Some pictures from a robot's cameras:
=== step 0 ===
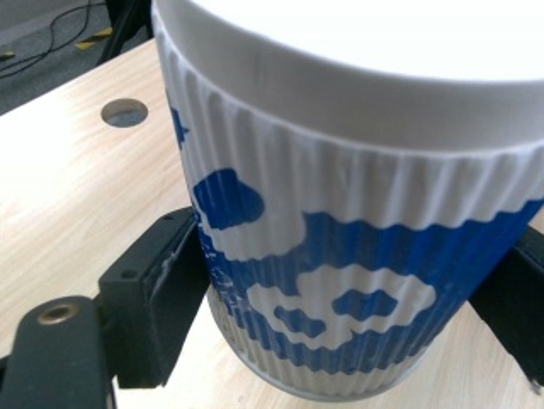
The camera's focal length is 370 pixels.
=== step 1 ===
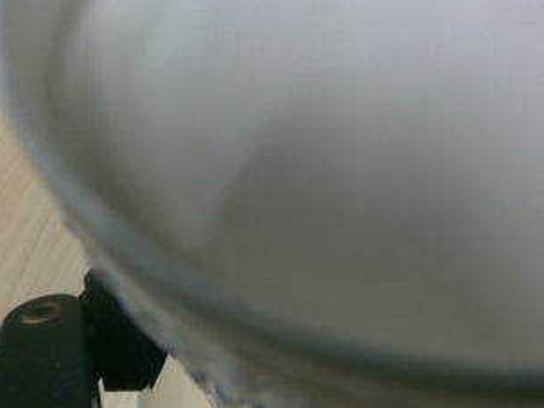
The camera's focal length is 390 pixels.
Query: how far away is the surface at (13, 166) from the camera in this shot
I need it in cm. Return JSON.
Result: {"answer_cm": 29.2}
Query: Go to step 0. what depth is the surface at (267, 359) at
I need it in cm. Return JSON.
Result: {"answer_cm": 8.4}
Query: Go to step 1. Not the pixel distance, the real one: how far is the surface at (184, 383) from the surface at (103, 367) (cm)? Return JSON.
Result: {"answer_cm": 20.7}
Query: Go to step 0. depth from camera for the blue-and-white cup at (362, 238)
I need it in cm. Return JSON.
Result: {"answer_cm": 5.1}
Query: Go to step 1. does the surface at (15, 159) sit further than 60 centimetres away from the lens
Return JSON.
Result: {"answer": false}
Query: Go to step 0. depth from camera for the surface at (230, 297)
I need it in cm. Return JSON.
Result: {"answer_cm": 7.8}
